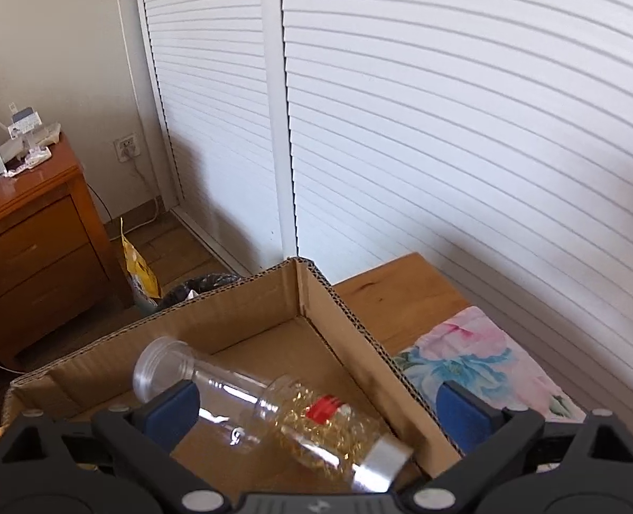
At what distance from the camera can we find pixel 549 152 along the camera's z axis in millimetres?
315

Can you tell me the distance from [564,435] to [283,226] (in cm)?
73.7

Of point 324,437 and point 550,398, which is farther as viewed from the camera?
point 550,398

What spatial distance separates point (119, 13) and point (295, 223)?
93.4 centimetres

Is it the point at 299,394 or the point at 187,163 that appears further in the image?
the point at 187,163

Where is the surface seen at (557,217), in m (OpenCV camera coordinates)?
(0.238, -0.044, 0.337)

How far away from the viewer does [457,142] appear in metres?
0.396

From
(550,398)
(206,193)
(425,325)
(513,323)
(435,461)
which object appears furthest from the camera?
(206,193)

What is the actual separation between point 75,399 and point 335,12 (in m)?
0.500

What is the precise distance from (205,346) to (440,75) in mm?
348

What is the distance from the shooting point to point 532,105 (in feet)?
1.003

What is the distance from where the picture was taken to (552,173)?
12.68 inches

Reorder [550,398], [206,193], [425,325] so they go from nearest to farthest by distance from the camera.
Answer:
[550,398]
[425,325]
[206,193]

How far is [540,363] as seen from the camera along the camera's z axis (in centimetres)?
42.7

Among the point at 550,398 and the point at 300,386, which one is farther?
the point at 550,398

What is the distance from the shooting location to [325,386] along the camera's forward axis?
0.276m

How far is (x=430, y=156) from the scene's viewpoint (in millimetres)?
435

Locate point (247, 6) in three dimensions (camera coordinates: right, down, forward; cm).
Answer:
(-11.8, -43.5, 57.1)

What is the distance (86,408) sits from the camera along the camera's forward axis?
0.839 ft

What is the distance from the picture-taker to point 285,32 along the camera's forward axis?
51.5cm

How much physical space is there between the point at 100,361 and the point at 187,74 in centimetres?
87.9

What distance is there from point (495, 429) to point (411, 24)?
0.403m

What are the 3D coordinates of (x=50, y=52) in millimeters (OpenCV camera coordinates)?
(-792, -640, 868)
